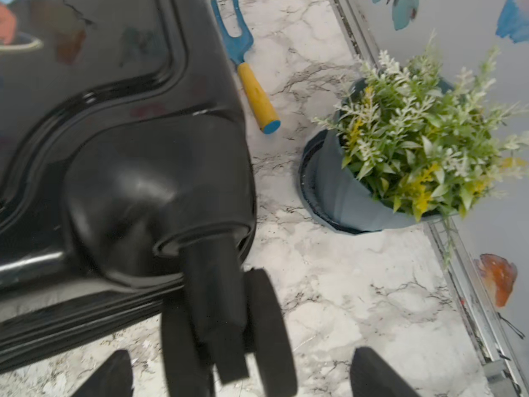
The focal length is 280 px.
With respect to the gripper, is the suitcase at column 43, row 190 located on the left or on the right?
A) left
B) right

A

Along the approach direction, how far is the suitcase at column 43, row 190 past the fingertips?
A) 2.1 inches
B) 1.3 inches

B

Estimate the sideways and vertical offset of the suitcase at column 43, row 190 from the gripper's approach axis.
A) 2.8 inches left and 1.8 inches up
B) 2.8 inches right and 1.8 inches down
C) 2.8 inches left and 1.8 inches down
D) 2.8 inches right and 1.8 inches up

A

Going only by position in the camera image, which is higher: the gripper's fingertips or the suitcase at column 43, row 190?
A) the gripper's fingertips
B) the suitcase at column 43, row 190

B

